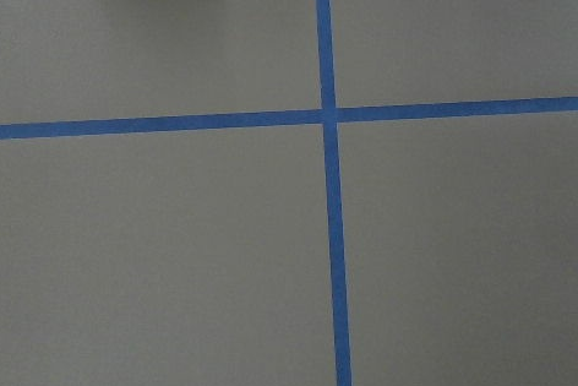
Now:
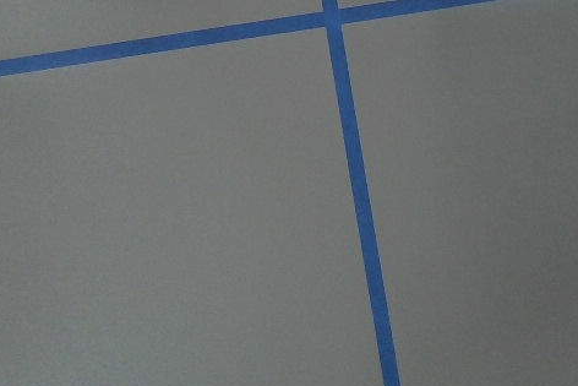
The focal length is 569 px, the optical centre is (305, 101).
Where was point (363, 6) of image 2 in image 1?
[358, 108]
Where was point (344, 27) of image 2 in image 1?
[339, 125]
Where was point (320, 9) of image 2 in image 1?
[319, 106]
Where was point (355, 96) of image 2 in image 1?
[343, 190]
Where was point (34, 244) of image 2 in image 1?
[33, 297]
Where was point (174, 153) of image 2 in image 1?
[171, 226]
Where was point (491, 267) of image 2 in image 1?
[454, 365]
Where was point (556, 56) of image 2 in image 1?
[532, 173]
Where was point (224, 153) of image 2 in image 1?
[217, 231]
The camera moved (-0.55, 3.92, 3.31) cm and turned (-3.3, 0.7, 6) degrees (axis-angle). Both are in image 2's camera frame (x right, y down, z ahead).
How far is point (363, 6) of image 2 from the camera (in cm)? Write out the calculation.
Match in image 1: (358, 108)
Lens distortion: small
With the camera's turn undone = (358, 108) rotated by (3.3, -0.7, -6) degrees = (350, 70)
Shift in y = 70 − 6 = 64 px
Pixels from centre = 70 − 101 = -31 px
Depth = (focal length × move down − pixels from centre × move ahead) ÷ shift = (569 × 3.92 − (-31) × 3.31) ÷ 64 = (2230.48 − (-102.61)) ÷ 64 = 2333.09 ÷ 64 = 36.5 cm
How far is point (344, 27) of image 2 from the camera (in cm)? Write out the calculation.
Match in image 1: (339, 125)
Lens distortion: small
With the camera's turn undone = (339, 125) rotated by (3.3, -0.7, -6) degrees = (333, 89)
Shift in y = 89 − 27 = 62 px
Pixels from centre = 89 − 101 = -12 px
Depth = (focal length × move down − pixels from centre × move ahead) ÷ shift = (569 × 3.92 − (-12) × 3.31) ÷ 62 = (2230.48 − (-39.72)) ÷ 62 = 2270.2 ÷ 62 = 36.6 cm
